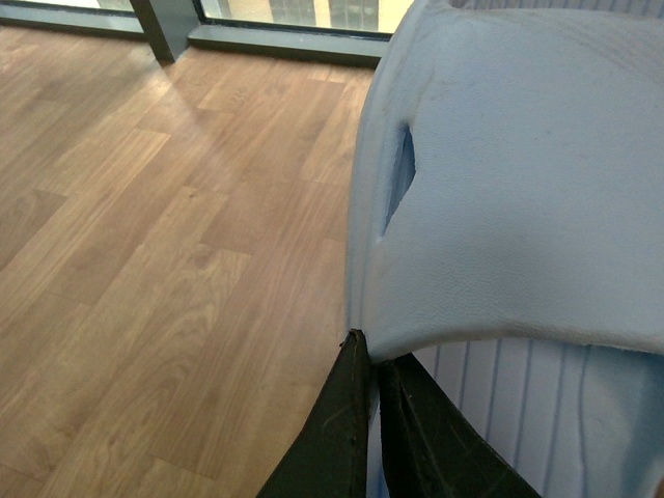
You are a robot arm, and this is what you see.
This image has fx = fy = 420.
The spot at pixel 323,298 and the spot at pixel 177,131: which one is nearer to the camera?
The spot at pixel 323,298
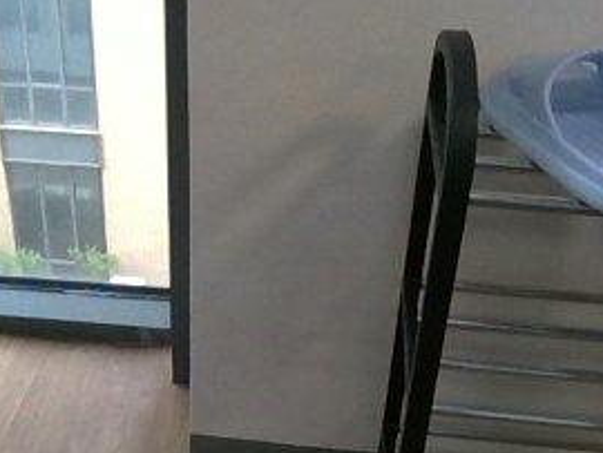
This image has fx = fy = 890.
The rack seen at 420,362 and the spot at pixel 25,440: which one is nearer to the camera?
The rack seen at 420,362
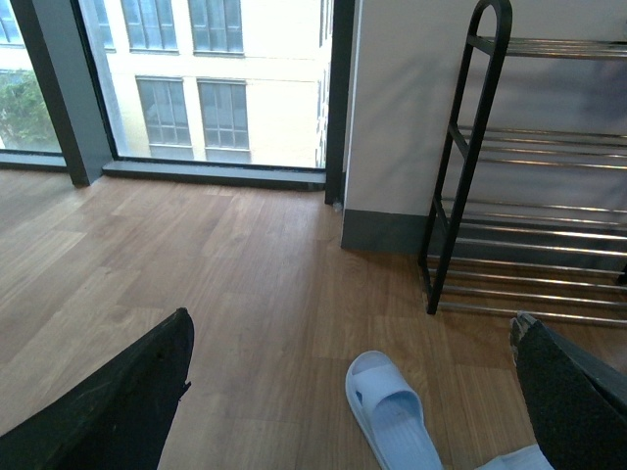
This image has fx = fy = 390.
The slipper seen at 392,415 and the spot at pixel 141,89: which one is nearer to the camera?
The slipper seen at 392,415
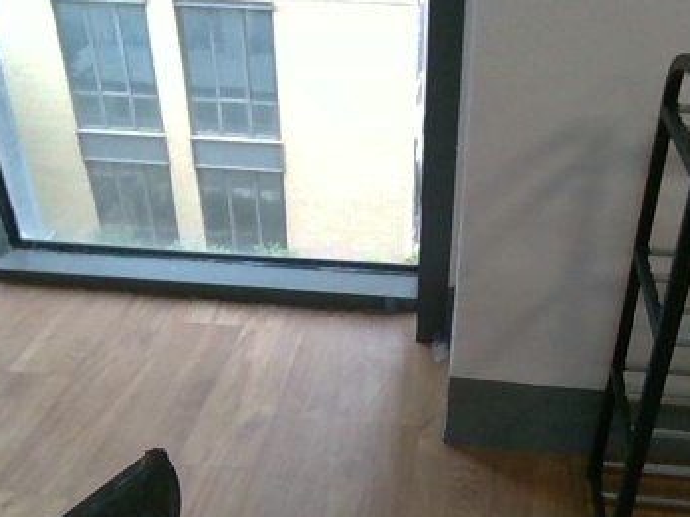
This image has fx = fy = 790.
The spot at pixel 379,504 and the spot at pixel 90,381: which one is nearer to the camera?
The spot at pixel 379,504
